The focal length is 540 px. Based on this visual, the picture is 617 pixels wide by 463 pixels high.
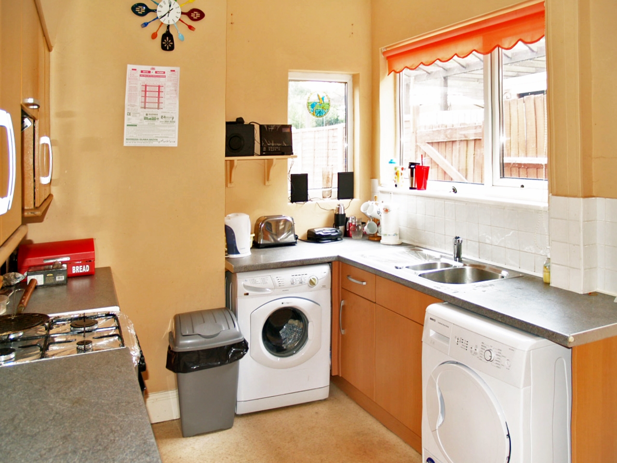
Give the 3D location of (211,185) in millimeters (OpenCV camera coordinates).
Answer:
(-562, -264, 3154)

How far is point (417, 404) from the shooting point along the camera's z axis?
2.69 meters

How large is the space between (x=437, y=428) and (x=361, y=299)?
3.18 ft

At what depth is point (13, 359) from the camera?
1.55 meters

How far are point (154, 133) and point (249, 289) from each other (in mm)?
1014

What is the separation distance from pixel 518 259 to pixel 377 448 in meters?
1.23

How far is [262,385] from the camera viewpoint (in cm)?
319

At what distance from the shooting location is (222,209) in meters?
3.21

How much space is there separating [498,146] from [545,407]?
1.67m

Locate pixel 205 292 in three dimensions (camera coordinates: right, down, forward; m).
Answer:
(-0.61, 0.36, 3.21)

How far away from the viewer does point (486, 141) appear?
3.20 meters

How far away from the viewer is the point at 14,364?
1.50 metres

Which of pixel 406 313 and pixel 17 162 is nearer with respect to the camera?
pixel 17 162

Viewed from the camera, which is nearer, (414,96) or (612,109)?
(612,109)

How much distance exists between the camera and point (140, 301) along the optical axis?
3.08 m

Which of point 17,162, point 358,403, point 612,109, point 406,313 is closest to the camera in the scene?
point 17,162

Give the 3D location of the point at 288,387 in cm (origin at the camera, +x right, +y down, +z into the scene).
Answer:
(-12, 93, 326)

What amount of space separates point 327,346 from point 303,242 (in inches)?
30.0

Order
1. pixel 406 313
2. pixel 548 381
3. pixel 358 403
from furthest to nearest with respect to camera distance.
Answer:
1. pixel 358 403
2. pixel 406 313
3. pixel 548 381

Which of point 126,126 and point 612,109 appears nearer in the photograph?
point 612,109

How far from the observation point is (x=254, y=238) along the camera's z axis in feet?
11.9

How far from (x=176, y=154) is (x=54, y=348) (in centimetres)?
164

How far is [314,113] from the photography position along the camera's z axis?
3900mm
